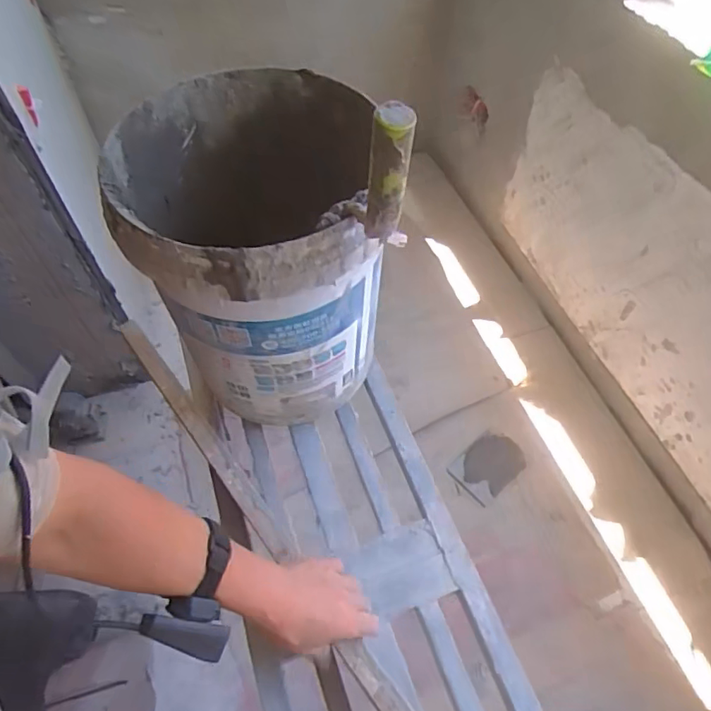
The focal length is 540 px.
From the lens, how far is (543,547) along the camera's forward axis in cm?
128.5

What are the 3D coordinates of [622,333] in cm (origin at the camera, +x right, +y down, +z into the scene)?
(68.0, -5.5, 137.6)

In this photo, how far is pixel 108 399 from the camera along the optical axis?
1455mm

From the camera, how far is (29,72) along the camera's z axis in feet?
4.089

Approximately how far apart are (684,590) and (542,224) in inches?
39.29

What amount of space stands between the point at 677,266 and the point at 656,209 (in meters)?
0.131

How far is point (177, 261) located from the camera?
0.483 m

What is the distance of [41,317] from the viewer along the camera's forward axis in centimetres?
121.8

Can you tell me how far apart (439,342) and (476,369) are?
13.7 cm

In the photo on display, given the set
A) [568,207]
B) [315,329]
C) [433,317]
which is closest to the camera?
[315,329]

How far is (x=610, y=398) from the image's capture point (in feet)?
4.720

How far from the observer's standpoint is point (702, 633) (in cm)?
120.4

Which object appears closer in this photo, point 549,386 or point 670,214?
point 670,214

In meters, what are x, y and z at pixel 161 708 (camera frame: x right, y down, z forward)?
(-0.391, 0.713, 1.092)

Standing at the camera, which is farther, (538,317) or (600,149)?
(538,317)

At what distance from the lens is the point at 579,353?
1514 mm

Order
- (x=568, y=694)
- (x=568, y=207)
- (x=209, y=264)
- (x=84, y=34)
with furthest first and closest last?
(x=568, y=207) → (x=84, y=34) → (x=568, y=694) → (x=209, y=264)

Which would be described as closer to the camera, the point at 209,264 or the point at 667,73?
the point at 209,264

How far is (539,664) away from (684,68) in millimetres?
1410

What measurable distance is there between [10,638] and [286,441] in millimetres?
815

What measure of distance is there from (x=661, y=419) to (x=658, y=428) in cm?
2.8

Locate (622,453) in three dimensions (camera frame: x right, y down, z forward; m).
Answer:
(0.683, 0.252, 1.383)

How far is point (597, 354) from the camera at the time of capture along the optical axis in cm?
146.9
